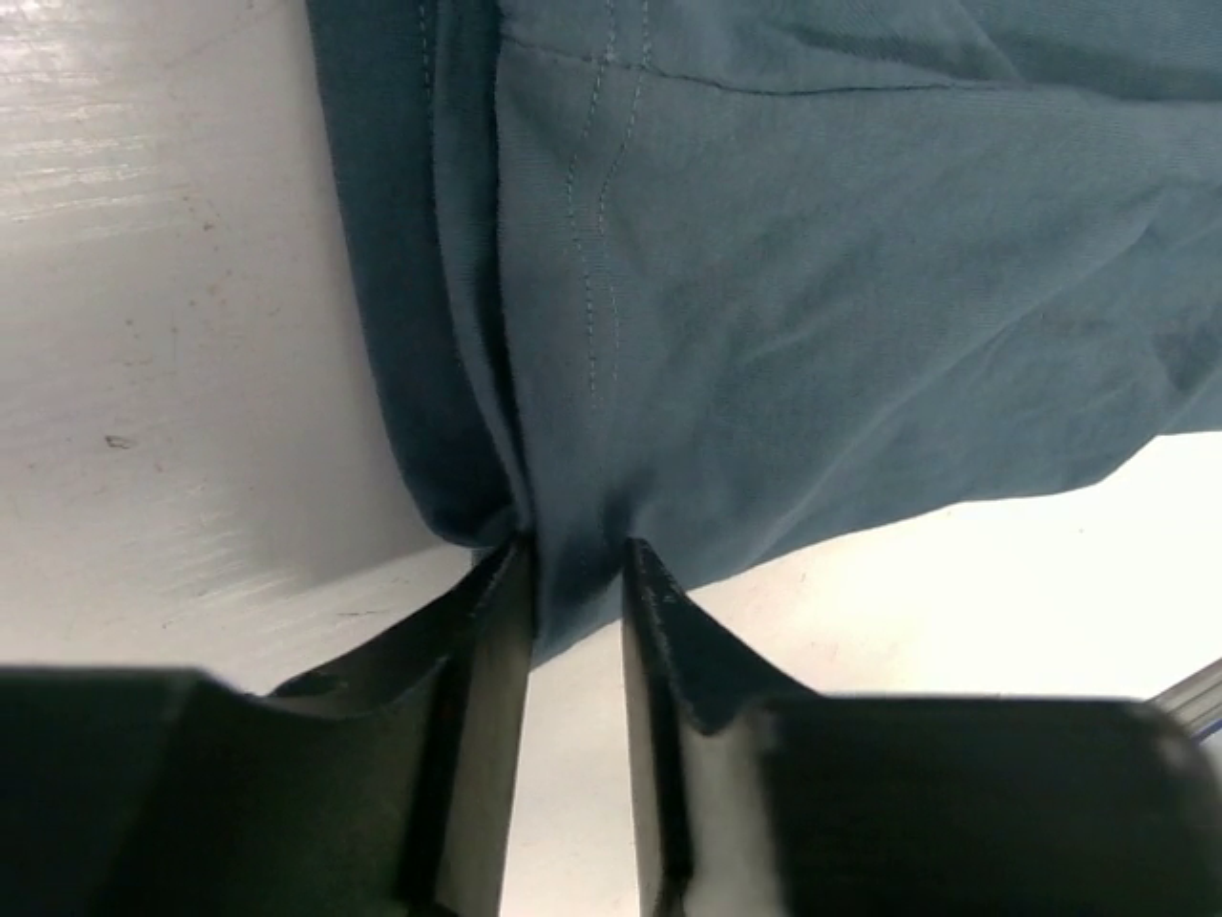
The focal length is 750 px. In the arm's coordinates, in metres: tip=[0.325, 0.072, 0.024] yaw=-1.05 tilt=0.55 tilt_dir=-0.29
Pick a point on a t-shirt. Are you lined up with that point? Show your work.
T-shirt: pixel (802, 266)
Spot straight below the gripper: (564, 531)
Error right in the picture ≈ 0.058 m
Error up in the picture ≈ 0.047 m
Picture right, in the arm's axes = (cos(yaw), sin(yaw)) = (cos(-1.05), sin(-1.05)) = (0.498, -0.867)
Picture up, in the arm's axes = (-sin(yaw), cos(yaw)) = (0.867, 0.498)
Move = error right · picture right + error up · picture up = 0.058 · (0.498, -0.867) + 0.047 · (0.867, 0.498) = (0.070, -0.027) m
Goal = tip + move = (0.325, 0.072) + (0.070, -0.027) = (0.395, 0.045) m
Distance to move = √(0.070² + (-0.027)²) = 0.075 m
Lined up (within 0.02 m)? 0.075 ≥ 0.02, so no
